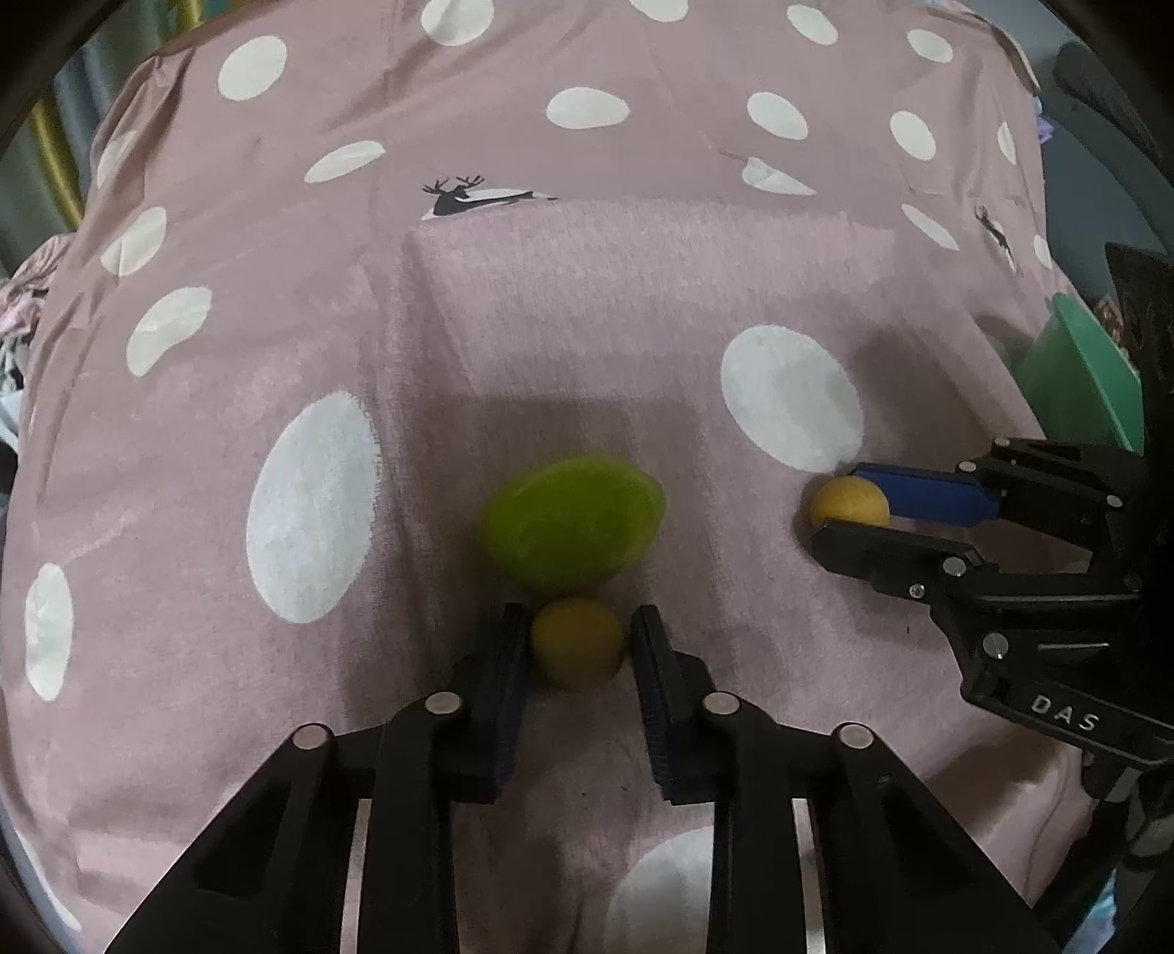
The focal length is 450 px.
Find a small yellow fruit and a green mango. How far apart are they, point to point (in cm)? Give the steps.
Small yellow fruit: pixel (578, 644), depth ≈ 10.3 cm
Green mango: pixel (574, 519), depth ≈ 10.7 cm
Gap across the image ≈ 2.9 cm
Depth gap = 10.7 − 10.3 = 0.4 cm
Total distance = √(gap across the image² + depth gap²) = √(2.9² + 0.4²) = 2.9 cm
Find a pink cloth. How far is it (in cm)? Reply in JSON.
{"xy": [588, 294], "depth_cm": 16.7}
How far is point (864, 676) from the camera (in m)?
0.122
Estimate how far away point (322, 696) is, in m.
0.098
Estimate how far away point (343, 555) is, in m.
0.107
